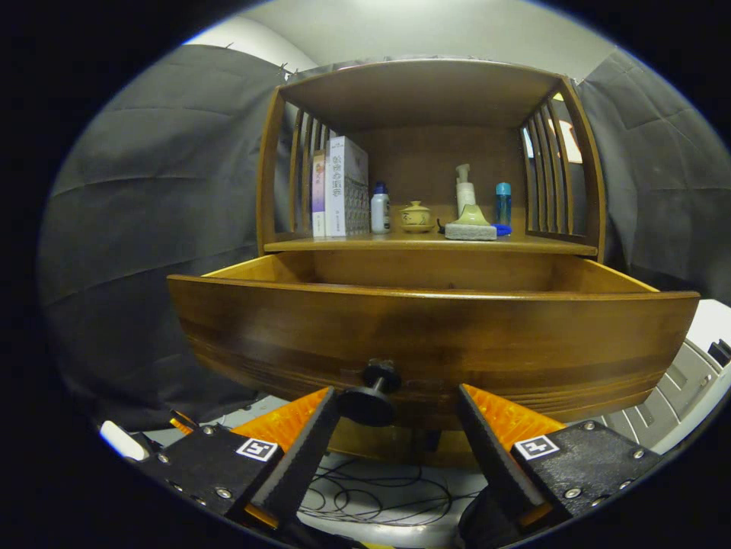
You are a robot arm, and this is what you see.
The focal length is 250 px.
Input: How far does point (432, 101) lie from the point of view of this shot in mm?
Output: 437
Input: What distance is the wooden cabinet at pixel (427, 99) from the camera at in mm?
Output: 429
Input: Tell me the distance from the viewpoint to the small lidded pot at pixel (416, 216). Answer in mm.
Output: 539
